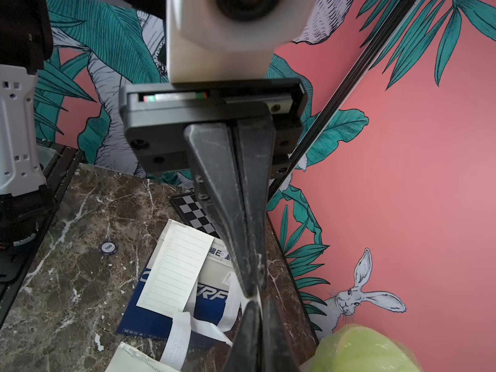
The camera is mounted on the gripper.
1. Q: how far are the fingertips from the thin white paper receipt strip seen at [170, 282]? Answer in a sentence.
The distance from the fingertips to the thin white paper receipt strip seen at [170, 282] is 28.8 cm.
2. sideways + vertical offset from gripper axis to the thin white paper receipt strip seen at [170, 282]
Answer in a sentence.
In the gripper frame, pointing the fingers straight at the thin white paper receipt strip seen at [170, 282] calls for a shift of 14.1 cm left and 18.2 cm down.
